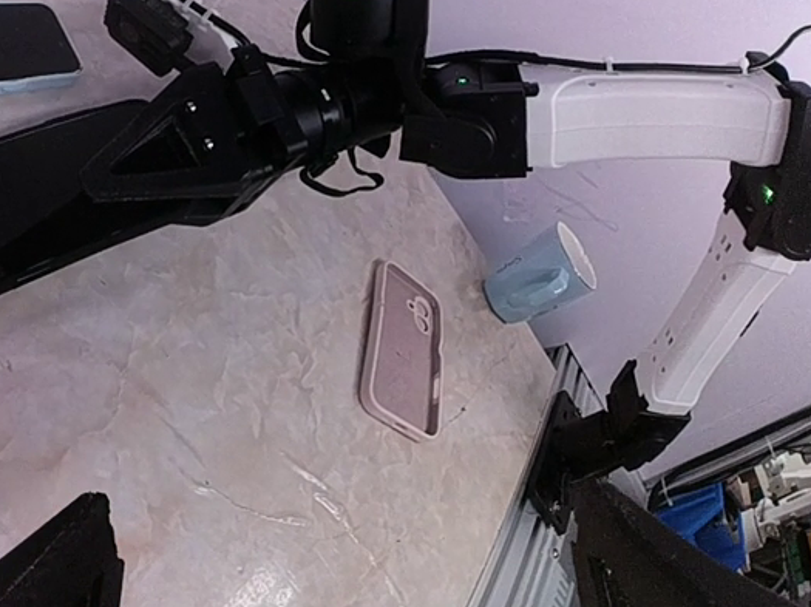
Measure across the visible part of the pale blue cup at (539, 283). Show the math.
True size ≈ 7.0 cm
Endpoints: (522, 251), (553, 308)
Size in the image = √((553 − 522)² + (308 − 251)²) = 65 px
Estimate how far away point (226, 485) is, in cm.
26.4
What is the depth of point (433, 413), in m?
0.41
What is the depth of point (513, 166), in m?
0.31
